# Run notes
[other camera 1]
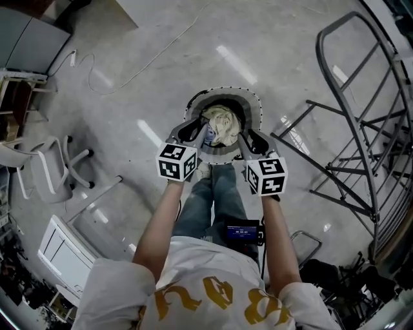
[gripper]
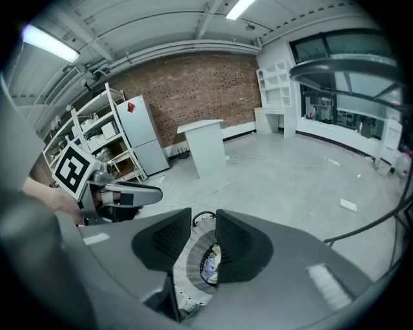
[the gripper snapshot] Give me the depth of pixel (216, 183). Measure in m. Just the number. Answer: 1.24
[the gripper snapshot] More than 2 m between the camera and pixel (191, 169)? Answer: No.
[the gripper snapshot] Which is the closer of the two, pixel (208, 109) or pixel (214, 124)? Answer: pixel (214, 124)
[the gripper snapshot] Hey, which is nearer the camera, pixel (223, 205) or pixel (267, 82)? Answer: pixel (223, 205)
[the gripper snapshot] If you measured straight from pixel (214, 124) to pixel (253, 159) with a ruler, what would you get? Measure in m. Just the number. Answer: 0.89
